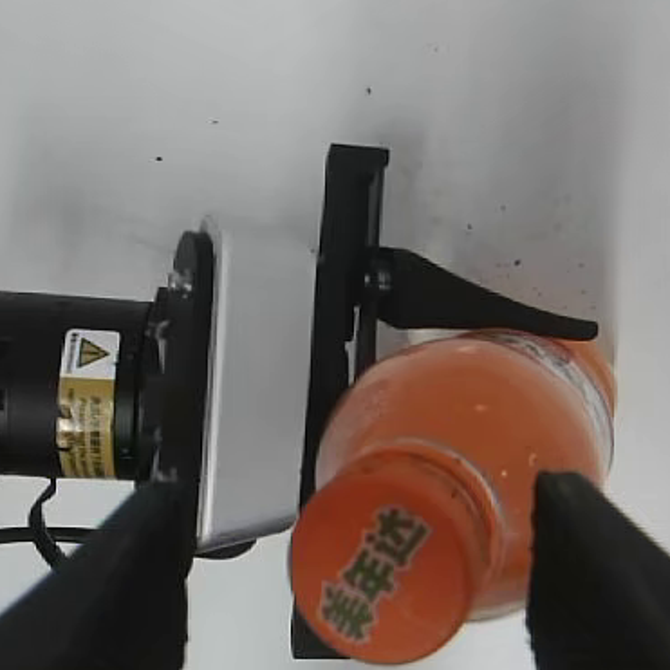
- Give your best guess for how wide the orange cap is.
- 0.032 m.
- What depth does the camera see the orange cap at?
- 0.131 m.
